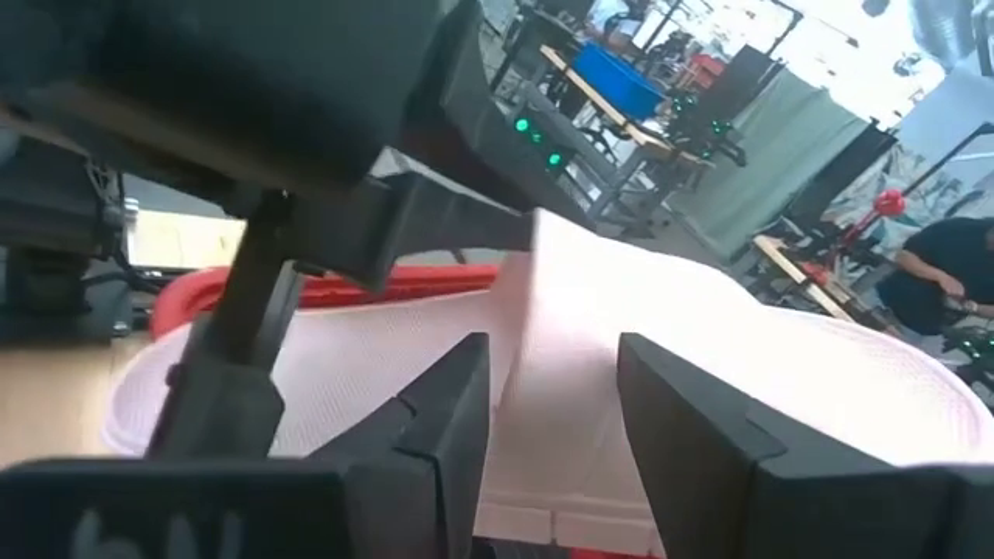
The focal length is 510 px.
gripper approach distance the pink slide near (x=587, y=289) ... 3.1 cm
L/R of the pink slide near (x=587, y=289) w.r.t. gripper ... right
